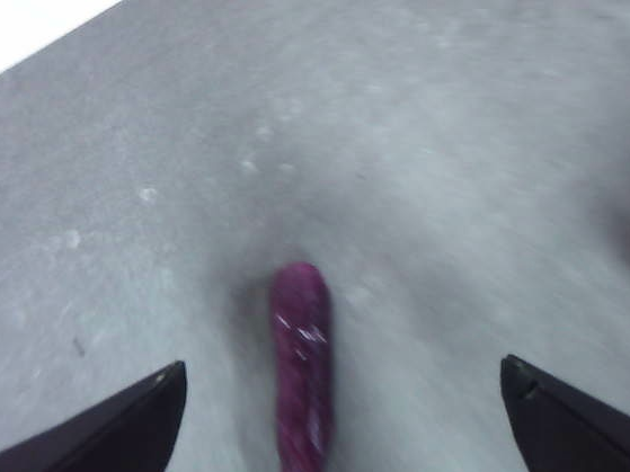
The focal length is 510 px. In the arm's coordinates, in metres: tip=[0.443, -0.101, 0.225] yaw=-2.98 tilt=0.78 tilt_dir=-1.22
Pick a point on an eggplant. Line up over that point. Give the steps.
Eggplant: at (298, 295)
Going straight down, the gripper lands at: (407, 441)
Error right in the picture ≈ -0.060 m
Error up in the picture ≈ 0.084 m
Picture right, in the arm's axes = (cos(yaw), sin(yaw)) = (cos(-2.98), sin(-2.98)) = (-0.987, -0.161)
Picture up, in the arm's axes = (-sin(yaw), cos(yaw)) = (0.161, -0.987)
Move = error right × picture right + error up × picture up = -0.060 × (-0.987, -0.161) + 0.084 × (0.161, -0.987) = (0.073, -0.073) m
Goal = tip + move = (0.443, -0.101) + (0.073, -0.073) = (0.516, -0.174) m
Distance to move = √(0.073² + (-0.073)²) = 0.103 m
Lined up already (within 0.02 m)? 0.103 ≥ 0.02, so no
